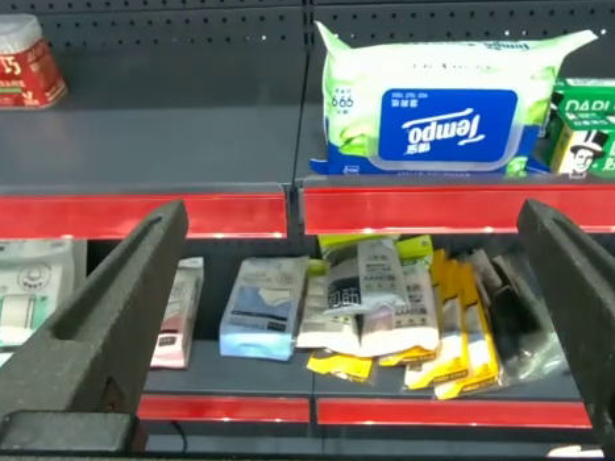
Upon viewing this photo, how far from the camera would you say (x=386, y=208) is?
0.34 meters

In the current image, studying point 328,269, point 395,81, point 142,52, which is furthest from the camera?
point 328,269

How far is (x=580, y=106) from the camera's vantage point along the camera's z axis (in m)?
0.34

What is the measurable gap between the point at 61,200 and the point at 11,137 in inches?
5.33

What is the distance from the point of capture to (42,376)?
74mm

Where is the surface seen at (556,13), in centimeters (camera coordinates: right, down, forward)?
(30.3, -26.4, 52.3)

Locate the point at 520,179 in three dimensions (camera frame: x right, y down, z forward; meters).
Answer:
(0.164, -0.039, 0.333)

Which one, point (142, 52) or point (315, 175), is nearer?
point (315, 175)

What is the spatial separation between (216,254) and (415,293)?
0.37 m

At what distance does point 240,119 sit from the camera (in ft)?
1.47

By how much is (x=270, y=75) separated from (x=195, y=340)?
44.1 cm

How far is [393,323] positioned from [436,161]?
15.14 inches

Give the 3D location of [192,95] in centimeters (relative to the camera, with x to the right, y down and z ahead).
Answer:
(-12.8, -15.1, 49.0)

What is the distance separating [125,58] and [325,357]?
509mm

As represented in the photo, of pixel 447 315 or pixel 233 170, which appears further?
pixel 447 315

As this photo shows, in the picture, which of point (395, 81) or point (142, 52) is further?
point (142, 52)

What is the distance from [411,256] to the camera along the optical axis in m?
0.74

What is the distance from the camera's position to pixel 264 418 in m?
0.67

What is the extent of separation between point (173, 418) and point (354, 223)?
0.50 meters

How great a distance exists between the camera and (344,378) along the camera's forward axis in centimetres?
66.6

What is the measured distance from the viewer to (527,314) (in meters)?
0.66

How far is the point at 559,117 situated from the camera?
331mm

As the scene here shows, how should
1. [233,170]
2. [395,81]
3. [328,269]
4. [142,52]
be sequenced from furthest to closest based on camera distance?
1. [328,269]
2. [142,52]
3. [233,170]
4. [395,81]
